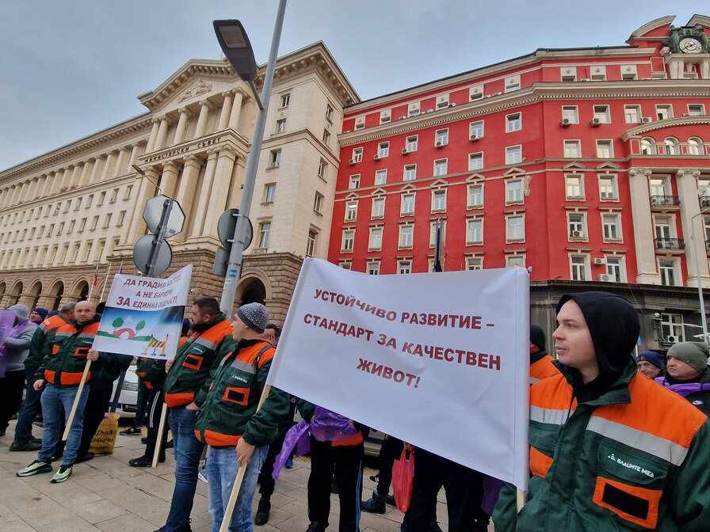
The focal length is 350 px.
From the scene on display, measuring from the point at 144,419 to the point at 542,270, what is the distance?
1971cm

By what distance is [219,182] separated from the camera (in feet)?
80.7

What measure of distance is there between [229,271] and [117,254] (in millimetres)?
28642

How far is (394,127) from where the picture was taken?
26.6m

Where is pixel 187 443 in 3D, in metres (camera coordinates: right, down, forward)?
(-1.52, 1.61, 3.16)

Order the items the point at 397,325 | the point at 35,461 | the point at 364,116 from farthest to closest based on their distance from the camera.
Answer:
1. the point at 364,116
2. the point at 35,461
3. the point at 397,325

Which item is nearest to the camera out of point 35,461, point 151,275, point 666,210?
point 35,461

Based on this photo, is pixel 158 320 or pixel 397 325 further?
pixel 158 320

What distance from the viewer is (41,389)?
4.88m

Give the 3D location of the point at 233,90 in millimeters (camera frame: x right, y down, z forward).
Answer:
(-9497, -13703, 27266)

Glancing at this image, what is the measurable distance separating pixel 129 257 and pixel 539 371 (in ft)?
101

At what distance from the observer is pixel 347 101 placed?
2939 centimetres

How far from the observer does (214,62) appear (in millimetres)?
28531

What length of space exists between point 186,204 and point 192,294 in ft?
26.5

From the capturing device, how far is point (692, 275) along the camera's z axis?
18.5m

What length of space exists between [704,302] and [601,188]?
7784mm

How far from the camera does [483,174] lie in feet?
75.1

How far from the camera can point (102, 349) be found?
175 inches

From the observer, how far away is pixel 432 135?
25625 mm

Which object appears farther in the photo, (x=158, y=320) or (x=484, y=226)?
(x=484, y=226)

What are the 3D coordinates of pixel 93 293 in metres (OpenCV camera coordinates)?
(-21.78, 2.27, 29.05)

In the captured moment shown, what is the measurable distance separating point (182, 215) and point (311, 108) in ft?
70.2

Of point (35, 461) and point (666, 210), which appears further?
point (666, 210)
